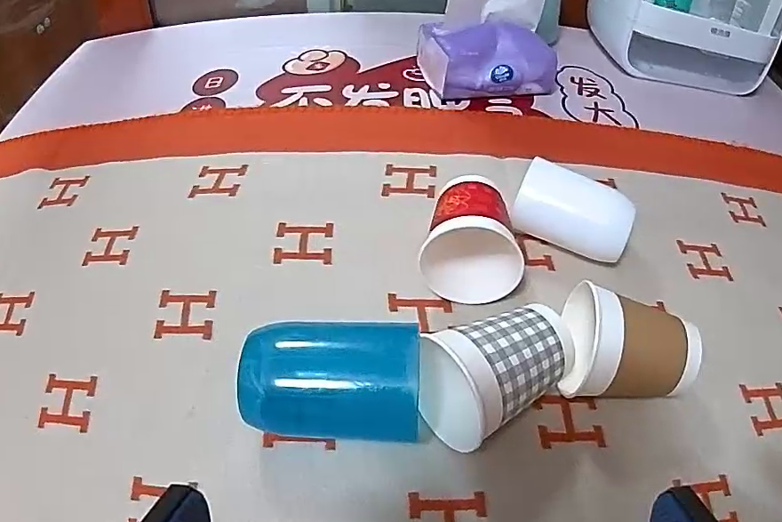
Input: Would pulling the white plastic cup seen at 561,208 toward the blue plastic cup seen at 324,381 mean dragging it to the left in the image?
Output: yes
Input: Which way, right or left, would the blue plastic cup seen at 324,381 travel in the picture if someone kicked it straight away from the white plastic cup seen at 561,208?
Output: left
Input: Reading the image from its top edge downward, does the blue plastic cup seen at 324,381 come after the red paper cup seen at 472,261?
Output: yes
